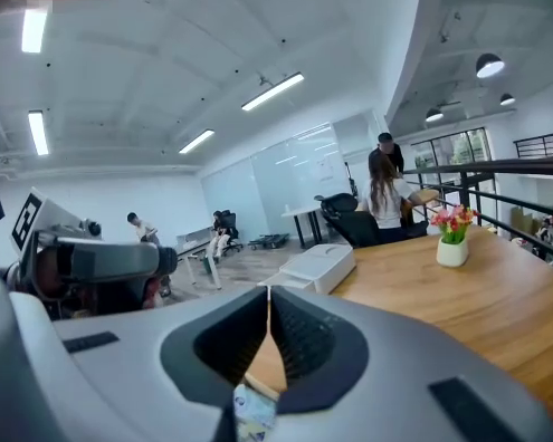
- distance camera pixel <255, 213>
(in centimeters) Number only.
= 437
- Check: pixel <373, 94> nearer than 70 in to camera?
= No.
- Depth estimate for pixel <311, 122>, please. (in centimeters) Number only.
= 318
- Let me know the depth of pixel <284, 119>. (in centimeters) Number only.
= 340
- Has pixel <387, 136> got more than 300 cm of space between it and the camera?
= No.
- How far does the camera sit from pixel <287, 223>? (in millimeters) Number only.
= 4016
